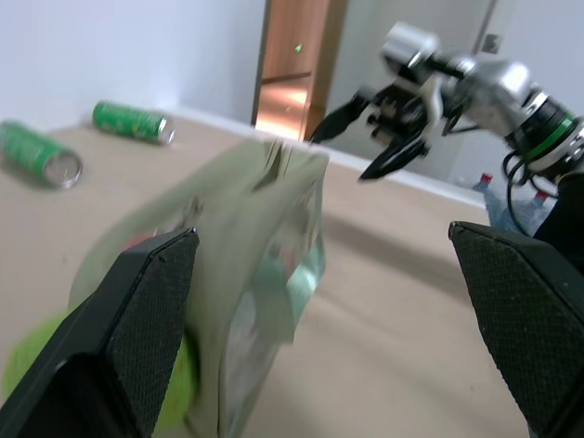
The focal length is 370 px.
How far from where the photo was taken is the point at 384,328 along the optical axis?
336mm

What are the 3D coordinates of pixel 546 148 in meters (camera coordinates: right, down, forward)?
(0.244, -0.067, 0.346)

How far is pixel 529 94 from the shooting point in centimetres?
33.8

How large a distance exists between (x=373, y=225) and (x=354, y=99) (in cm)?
19.8

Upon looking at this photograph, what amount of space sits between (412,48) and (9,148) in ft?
1.667

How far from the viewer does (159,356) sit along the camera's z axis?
7.4 cm

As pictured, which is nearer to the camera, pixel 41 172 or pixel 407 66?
pixel 407 66

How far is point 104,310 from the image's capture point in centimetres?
6.2

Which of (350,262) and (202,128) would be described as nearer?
(350,262)

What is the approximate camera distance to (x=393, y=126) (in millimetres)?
339

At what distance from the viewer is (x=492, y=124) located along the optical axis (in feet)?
1.174

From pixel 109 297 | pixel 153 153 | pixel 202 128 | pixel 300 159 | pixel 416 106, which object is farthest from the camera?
pixel 202 128

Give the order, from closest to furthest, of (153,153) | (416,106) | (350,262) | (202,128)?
1. (416,106)
2. (350,262)
3. (153,153)
4. (202,128)

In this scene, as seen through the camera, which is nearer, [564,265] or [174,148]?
[564,265]

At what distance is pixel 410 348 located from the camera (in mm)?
317

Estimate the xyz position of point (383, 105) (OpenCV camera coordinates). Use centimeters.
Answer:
(8.5, -10.6, 33.9)

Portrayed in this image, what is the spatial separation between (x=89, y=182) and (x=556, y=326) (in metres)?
0.547

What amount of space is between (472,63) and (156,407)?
342mm

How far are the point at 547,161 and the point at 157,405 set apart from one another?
40.5 centimetres

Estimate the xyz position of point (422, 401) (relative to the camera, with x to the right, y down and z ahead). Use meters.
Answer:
(0.098, 0.137, 0.272)

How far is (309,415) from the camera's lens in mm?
252

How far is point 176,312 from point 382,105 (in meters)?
0.306

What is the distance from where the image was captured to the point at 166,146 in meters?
0.665
